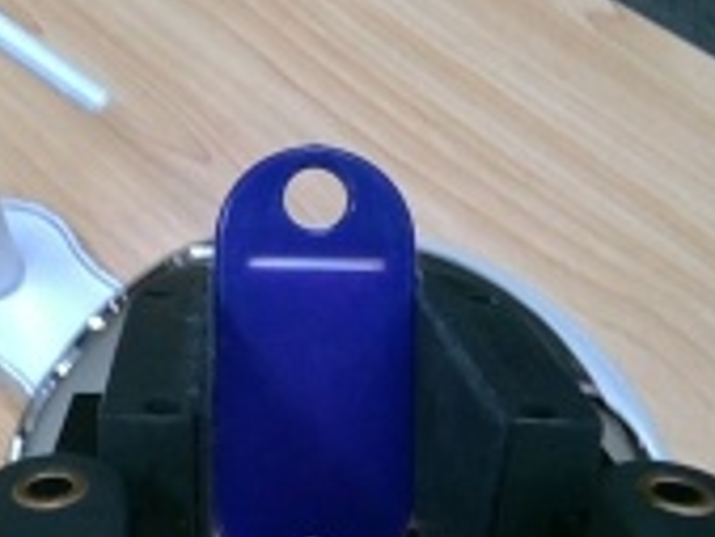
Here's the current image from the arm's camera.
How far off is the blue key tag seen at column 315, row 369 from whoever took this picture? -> 0.104 metres
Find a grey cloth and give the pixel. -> I don't see a grey cloth.
